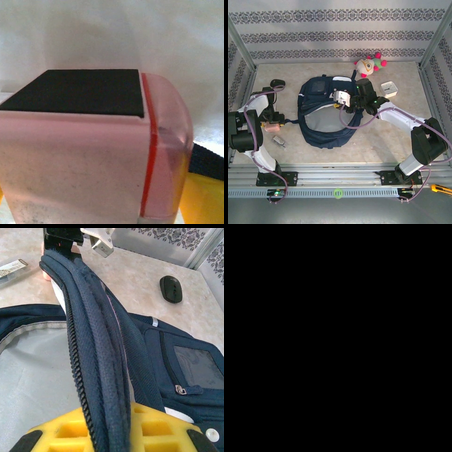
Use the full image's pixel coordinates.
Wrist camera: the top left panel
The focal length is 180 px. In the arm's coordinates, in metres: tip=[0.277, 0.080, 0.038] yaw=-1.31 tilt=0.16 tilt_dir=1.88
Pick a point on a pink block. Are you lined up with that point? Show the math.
Pink block: at (76, 154)
Spot straight below the gripper: (95, 147)
Error right in the image ≈ 0.001 m
Error up in the image ≈ 0.040 m, after correcting for the viewing angle (in raw pixels, the point is below the landing spot)
Image right, in the arm's axes = (cos(yaw), sin(yaw)) = (cos(-1.31), sin(-1.31)) = (0.258, -0.966)
Image up, in the arm's axes = (-sin(yaw), cos(yaw)) = (0.966, 0.258)
Move = error right × image right + error up × image up = 0.001 × (0.258, -0.966) + 0.040 × (0.966, 0.258) = (0.039, 0.009) m
Goal = tip + move = (0.277, 0.080) + (0.039, 0.009) = (0.316, 0.089) m
Length of the move = √(0.039² + 0.009²) = 0.040 m
Lined up (within 0.02 m)? 0.040 ≥ 0.02, so no
